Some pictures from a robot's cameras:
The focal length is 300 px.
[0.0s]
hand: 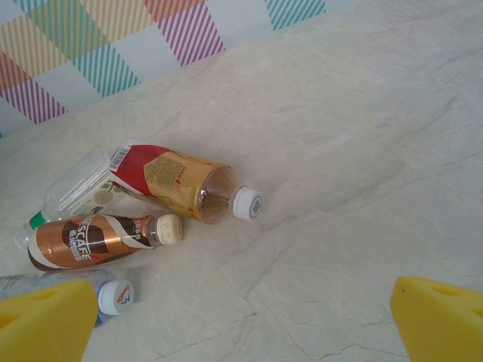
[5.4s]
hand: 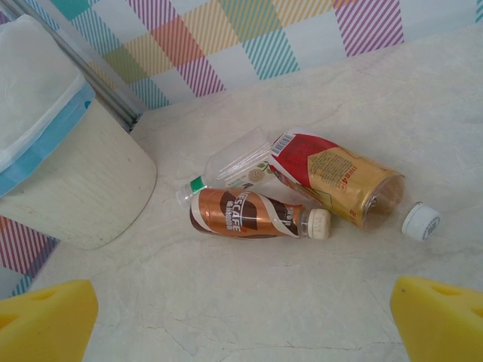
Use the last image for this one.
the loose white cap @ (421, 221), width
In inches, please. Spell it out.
one inch
